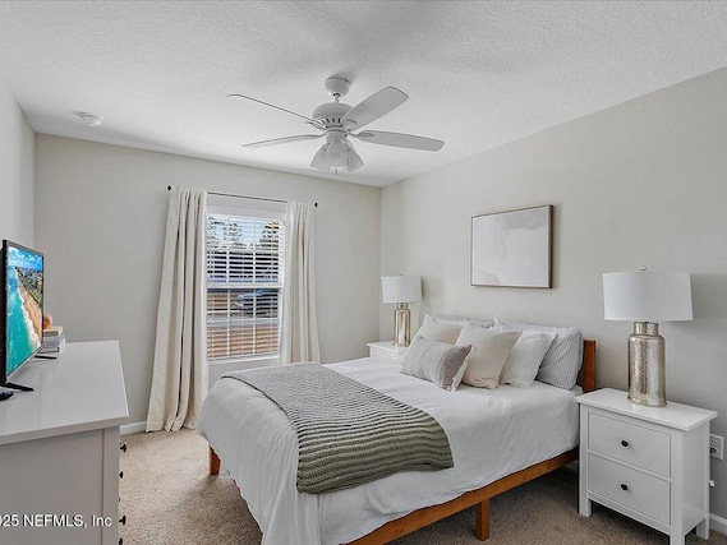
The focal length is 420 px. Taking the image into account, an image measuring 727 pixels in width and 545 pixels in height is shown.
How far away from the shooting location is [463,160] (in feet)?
12.8

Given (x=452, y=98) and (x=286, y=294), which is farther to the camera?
(x=286, y=294)

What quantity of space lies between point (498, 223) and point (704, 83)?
5.19 feet

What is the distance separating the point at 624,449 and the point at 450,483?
1024 millimetres

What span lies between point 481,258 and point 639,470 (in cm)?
196

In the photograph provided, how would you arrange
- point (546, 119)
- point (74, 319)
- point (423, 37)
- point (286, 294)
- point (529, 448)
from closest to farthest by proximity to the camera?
point (423, 37) → point (529, 448) → point (546, 119) → point (74, 319) → point (286, 294)

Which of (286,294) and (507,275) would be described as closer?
(507,275)

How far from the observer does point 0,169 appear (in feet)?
7.91

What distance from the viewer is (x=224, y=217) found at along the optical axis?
4203 mm

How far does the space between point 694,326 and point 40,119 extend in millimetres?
4542

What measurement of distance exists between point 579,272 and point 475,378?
3.59 feet

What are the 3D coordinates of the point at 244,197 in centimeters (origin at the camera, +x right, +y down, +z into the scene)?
(-119, -76, 424)

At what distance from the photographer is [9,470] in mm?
1195

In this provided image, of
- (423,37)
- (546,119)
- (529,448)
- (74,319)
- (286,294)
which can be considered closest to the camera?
(423,37)

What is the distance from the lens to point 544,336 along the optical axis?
2873mm

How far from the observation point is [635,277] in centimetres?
219

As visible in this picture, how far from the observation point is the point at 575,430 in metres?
2.59

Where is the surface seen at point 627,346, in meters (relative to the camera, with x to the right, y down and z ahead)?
(1.64, 0.46, 2.51)

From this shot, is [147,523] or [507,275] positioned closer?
[147,523]

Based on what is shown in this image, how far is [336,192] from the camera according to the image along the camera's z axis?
4.79 metres

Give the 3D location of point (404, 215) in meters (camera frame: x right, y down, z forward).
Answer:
(0.47, -0.65, 4.70)

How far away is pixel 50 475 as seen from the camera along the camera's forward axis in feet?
4.07

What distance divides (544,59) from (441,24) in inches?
25.3
